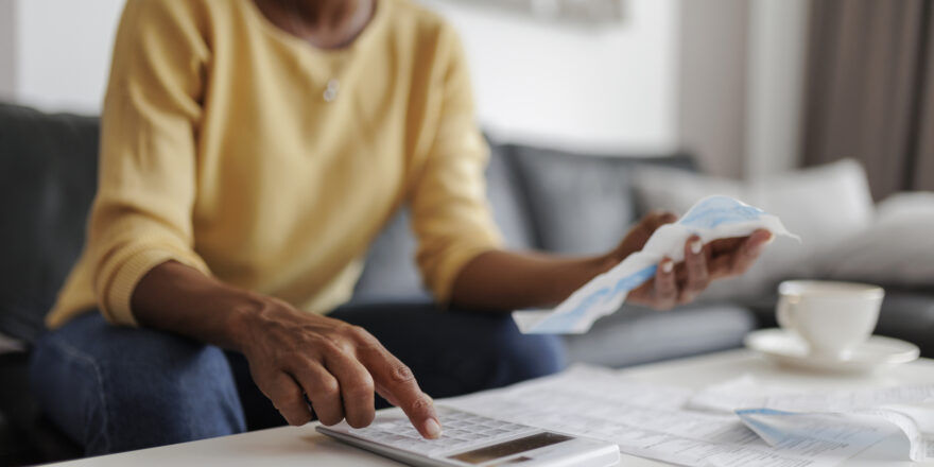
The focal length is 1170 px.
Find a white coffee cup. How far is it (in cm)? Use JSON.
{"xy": [829, 313], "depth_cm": 102.7}
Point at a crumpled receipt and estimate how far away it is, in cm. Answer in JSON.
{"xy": [646, 263], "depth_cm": 91.0}
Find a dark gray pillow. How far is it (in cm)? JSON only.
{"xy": [582, 197], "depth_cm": 198.5}
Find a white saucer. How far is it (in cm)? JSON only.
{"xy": [853, 362], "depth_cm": 101.2}
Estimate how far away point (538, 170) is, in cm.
194.7
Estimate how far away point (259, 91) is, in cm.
109.9
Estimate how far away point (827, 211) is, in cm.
202.9
